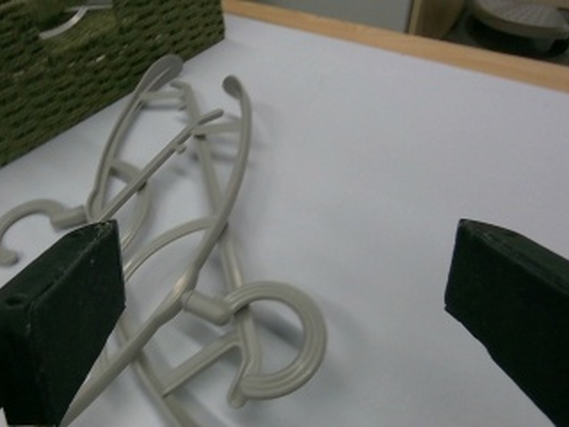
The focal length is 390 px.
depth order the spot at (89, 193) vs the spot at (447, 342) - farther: The spot at (89, 193).
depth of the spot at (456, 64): 18.3 inches.
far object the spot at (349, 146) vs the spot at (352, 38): The spot at (352, 38).
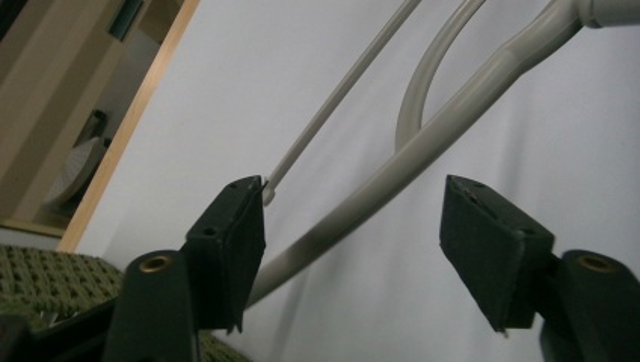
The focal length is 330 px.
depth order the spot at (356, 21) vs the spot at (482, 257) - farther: The spot at (356, 21).
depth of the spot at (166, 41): 21.0 inches.
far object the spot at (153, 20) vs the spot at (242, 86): The spot at (153, 20).
